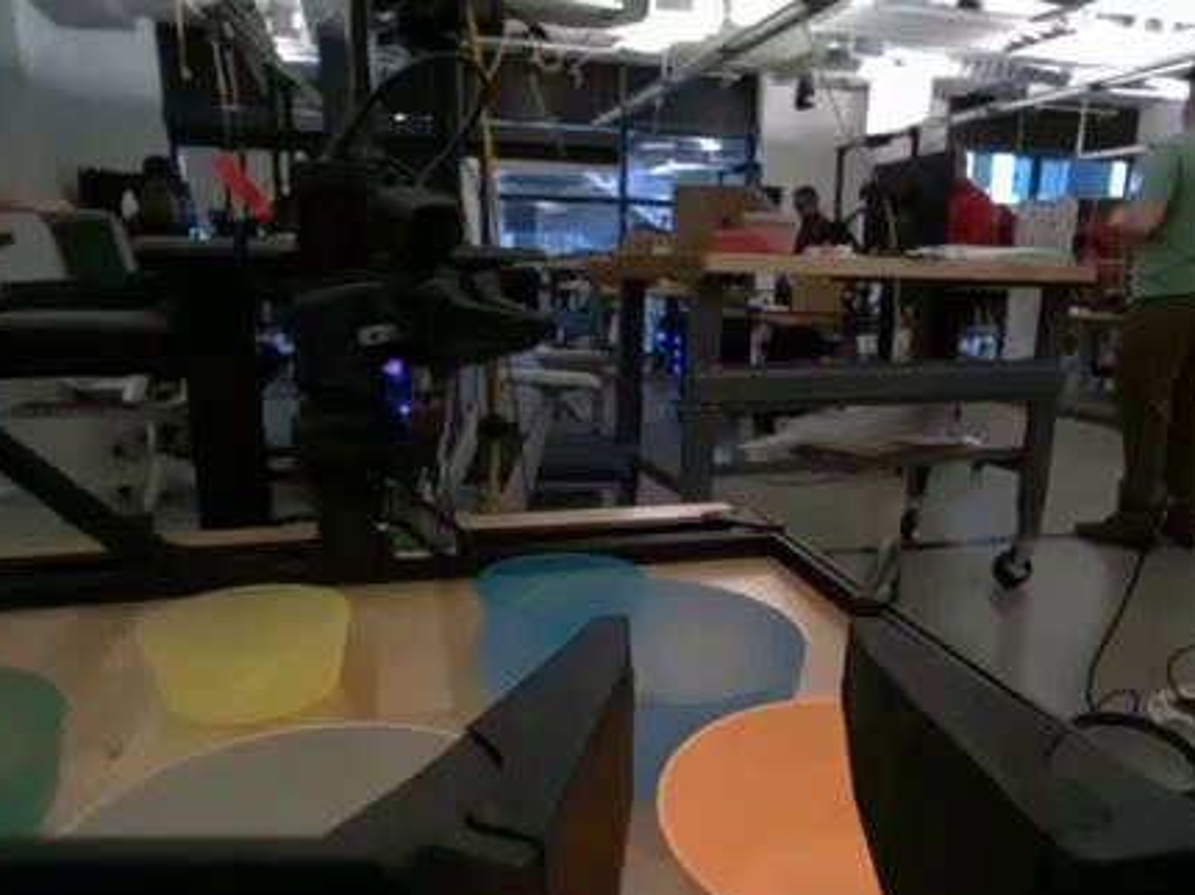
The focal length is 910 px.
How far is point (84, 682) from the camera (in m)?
0.551
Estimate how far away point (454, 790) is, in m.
0.065
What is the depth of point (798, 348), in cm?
317.4
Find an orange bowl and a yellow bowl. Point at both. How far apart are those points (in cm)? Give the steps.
Orange bowl: at (760, 821), depth ≈ 38.8 cm
Yellow bowl: at (240, 643), depth ≈ 58.3 cm
Difference in the image plane ≈ 31.5 cm
Depth difference = 58.3 − 38.8 = 19.5 cm
Distance = √(difference in the image plane² + depth difference²) = √(31.5² + 19.5²) = 37.0 cm
